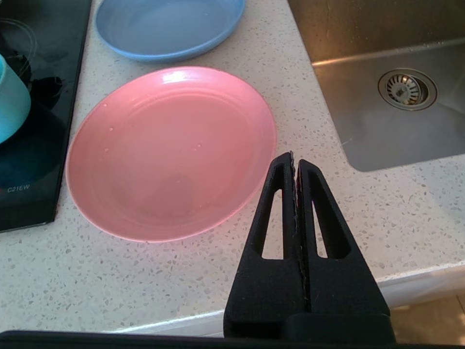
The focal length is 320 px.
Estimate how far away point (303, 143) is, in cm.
31.7
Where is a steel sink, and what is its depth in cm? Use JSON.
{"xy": [459, 131], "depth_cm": 56.6}
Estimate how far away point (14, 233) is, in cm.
27.7
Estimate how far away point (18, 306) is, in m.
0.25
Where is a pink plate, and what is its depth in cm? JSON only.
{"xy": [171, 152], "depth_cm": 31.3}
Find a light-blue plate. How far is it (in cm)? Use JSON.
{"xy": [169, 24], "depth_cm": 42.5}
